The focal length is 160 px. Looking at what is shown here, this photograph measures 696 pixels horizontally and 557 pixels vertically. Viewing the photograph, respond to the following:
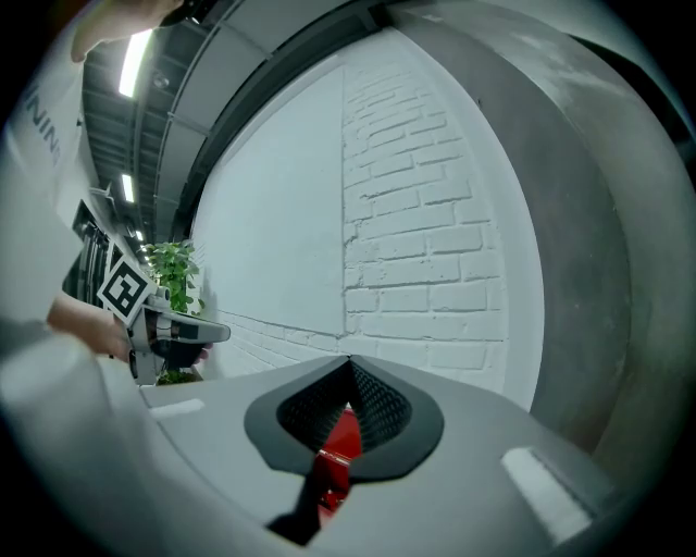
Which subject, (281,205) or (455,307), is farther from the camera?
(281,205)

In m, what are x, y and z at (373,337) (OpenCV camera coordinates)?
(0.060, 0.153, 0.394)

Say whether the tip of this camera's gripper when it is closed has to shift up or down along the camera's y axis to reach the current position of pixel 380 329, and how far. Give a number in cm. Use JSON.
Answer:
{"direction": "down", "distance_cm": 7.5}

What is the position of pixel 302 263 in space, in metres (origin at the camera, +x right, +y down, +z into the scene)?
(-0.157, -0.044, 0.540)

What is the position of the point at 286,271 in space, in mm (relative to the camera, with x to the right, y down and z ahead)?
(-232, -20, 583)

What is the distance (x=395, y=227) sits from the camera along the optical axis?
0.388 metres

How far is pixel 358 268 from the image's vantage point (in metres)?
0.432

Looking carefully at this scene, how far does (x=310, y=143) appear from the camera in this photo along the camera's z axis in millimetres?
603

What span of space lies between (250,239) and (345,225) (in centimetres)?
58.8

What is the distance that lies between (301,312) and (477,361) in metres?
0.498

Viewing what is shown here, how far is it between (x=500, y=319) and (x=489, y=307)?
0.034 meters

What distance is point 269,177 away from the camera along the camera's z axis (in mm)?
753

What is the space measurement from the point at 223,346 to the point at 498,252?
4.740 feet

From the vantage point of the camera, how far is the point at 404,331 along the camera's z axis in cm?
35.8

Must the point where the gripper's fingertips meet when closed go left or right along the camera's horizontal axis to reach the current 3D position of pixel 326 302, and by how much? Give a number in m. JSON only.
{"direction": "left", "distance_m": 0.060}

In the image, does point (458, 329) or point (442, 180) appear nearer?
point (458, 329)

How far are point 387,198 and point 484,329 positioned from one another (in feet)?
1.247

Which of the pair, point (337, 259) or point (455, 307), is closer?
point (455, 307)

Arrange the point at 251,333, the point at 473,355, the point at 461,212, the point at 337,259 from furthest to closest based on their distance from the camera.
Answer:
the point at 251,333 > the point at 337,259 > the point at 461,212 > the point at 473,355

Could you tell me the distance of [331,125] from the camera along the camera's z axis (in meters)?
0.551

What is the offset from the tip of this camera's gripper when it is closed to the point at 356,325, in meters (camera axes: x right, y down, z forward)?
(0.024, 0.076, 0.316)

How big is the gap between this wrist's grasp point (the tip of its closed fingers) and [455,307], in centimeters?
30.2

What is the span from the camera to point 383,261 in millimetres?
399

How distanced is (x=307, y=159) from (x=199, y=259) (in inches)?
71.44

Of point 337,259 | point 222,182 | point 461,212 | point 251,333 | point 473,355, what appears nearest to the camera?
point 473,355

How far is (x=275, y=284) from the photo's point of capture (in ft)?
2.018

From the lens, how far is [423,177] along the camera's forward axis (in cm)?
35.6
